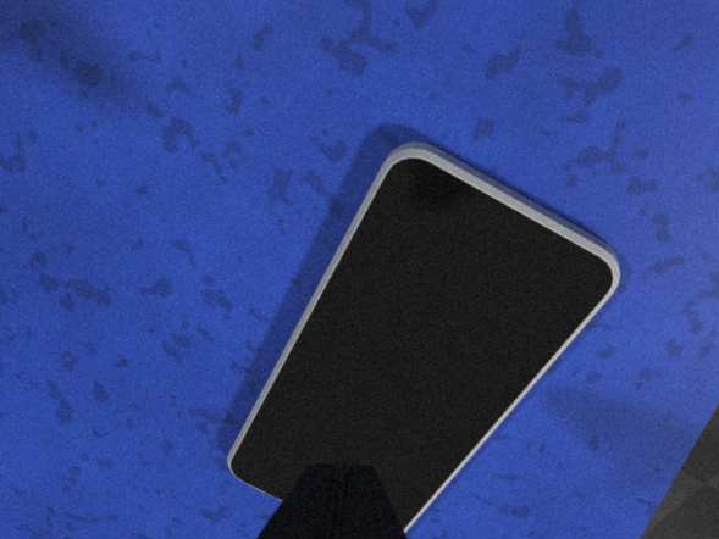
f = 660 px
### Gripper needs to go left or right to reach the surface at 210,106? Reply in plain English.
The surface at 210,106? left.

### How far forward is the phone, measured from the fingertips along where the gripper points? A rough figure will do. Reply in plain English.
The phone: 7 cm.

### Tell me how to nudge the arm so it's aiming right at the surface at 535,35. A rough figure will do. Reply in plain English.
Move the gripper 4 cm to the right and 8 cm up.

